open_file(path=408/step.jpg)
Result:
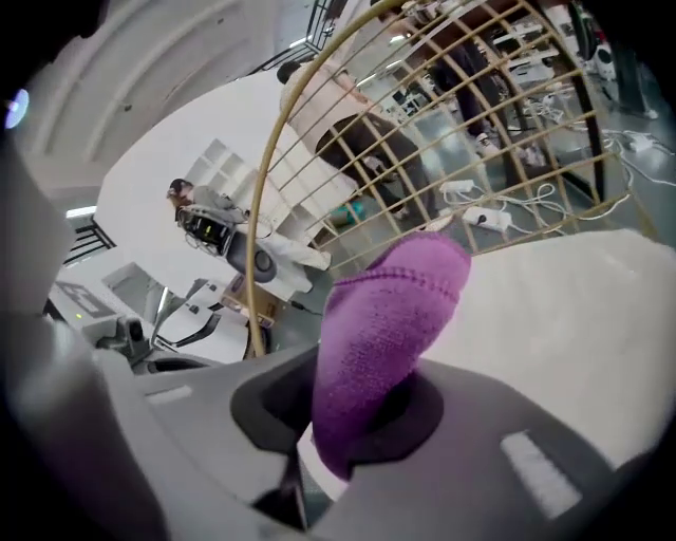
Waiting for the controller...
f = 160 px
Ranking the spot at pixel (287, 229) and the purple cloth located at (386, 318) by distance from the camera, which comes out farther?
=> The spot at pixel (287, 229)
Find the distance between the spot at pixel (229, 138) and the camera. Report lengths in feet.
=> Approx. 4.3 feet
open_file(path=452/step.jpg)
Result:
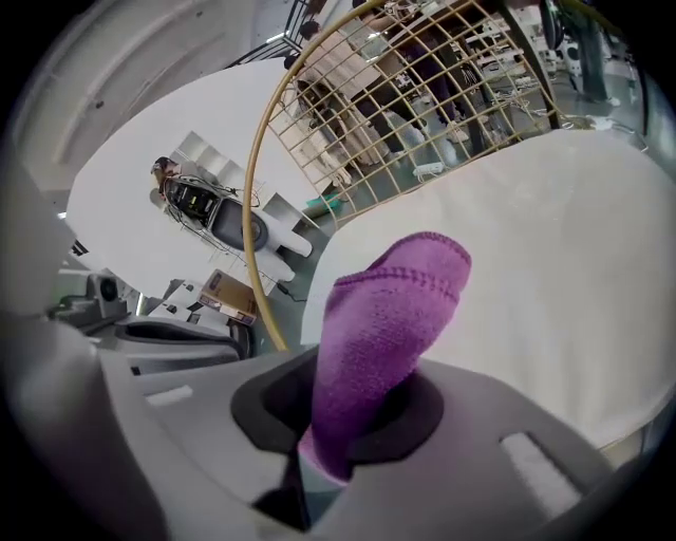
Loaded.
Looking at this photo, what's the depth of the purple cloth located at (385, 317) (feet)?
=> Approx. 0.2 feet
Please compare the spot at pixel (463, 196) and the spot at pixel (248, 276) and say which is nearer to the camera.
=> The spot at pixel (463, 196)
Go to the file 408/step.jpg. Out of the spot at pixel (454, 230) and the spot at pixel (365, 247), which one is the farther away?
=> The spot at pixel (365, 247)
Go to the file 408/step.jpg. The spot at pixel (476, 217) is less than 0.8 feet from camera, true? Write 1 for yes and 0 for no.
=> 0
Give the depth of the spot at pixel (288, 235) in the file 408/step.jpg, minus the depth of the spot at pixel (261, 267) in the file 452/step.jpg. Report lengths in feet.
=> 2.4 feet
